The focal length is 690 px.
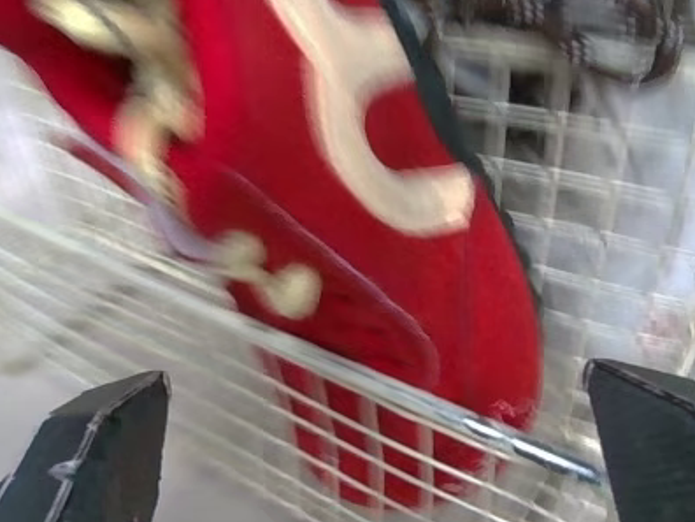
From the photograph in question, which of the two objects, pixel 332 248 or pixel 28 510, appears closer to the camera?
pixel 28 510

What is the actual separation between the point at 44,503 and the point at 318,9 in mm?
81

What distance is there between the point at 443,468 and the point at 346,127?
0.10 metres

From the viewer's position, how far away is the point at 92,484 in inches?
2.70

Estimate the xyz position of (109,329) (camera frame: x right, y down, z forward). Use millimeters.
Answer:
(-104, 30, 292)

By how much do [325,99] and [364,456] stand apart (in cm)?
10.5

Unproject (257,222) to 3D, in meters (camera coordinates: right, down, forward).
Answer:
(-0.016, -0.006, 0.116)

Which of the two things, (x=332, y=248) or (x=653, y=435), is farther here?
(x=332, y=248)

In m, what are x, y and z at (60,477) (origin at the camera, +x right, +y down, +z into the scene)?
(-0.029, 0.021, 0.065)

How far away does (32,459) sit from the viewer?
0.226 ft

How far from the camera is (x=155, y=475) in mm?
93

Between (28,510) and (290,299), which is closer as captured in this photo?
(28,510)

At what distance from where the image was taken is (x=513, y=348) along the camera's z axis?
15.3 centimetres

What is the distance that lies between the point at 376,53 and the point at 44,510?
88mm

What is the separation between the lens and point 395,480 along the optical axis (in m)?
0.19

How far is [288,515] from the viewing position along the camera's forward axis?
0.717 feet

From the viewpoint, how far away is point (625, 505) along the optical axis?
0.294ft

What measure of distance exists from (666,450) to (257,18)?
0.08 m

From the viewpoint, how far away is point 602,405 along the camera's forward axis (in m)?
0.10

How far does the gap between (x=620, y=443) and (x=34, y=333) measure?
0.27 meters

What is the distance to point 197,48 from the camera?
9.9cm
